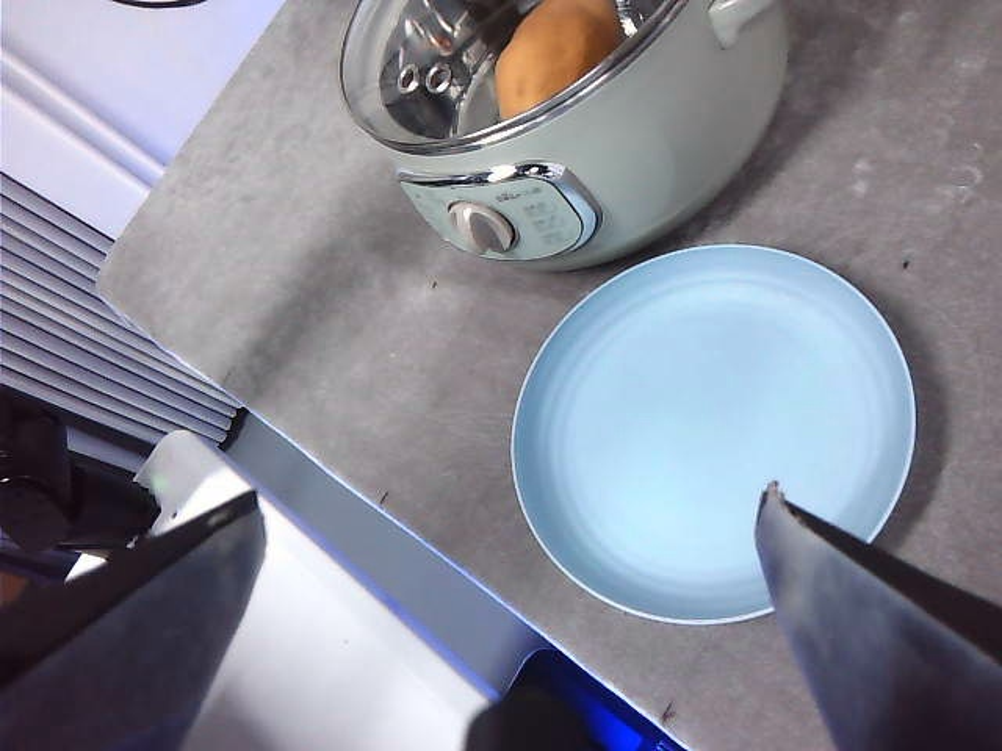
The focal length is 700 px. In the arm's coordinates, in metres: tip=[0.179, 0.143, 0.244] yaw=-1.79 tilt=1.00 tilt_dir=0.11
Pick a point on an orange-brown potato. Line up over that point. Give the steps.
Orange-brown potato: pixel (565, 38)
Spot straight below the gripper: (744, 682)
Gap right in the image ≈ -0.024 m
Gap up in the image ≈ 0.325 m
Image right, in the arm's axes = (cos(yaw), sin(yaw)) = (cos(-1.79), sin(-1.79)) = (-0.217, -0.976)
Image up, in the arm's axes = (-sin(yaw), cos(yaw)) = (0.976, -0.217)
Move = gap right × image right + gap up × image up = -0.024 × (-0.217, -0.976) + 0.325 × (0.976, -0.217) = (0.322, -0.047) m
New position = tip + move = (0.179, 0.143) + (0.322, -0.047) = (0.501, 0.096) m
Distance to move = √(0.322² + (-0.047)²) = 0.325 m
Already lined up (within 0.02 m)? 0.325 ≥ 0.02, so no
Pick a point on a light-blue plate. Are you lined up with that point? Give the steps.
Light-blue plate: pixel (722, 371)
Spot straight below the gripper: (744, 682)
Gap right in the image ≈ 0.017 m (measured in the arm's xy plane; from this camera angle, the point appears left of the landing spot)
Gap up in the image ≈ 0.150 m
Image right, in the arm's axes = (cos(yaw), sin(yaw)) = (cos(-1.79), sin(-1.79)) = (-0.217, -0.976)
Image up, in the arm's axes = (-sin(yaw), cos(yaw)) = (0.976, -0.217)
Move = gap right × image right + gap up × image up = 0.017 × (-0.217, -0.976) + 0.150 × (0.976, -0.217) = (0.143, -0.049) m
New position = tip + move = (0.179, 0.143) + (0.143, -0.049) = (0.322, 0.094) m
Distance to move = √(0.143² + (-0.049)²) = 0.151 m
Lined up (within 0.02 m)? 0.151 ≥ 0.02, so no
